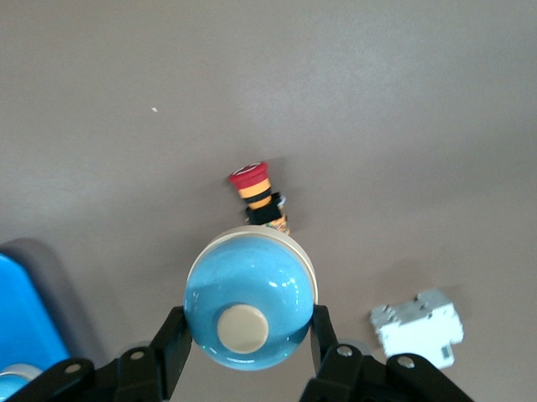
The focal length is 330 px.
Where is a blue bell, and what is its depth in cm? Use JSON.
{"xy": [250, 309], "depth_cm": 12.3}
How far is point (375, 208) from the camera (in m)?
0.331
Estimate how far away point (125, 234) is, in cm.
33.9
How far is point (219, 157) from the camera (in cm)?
32.2
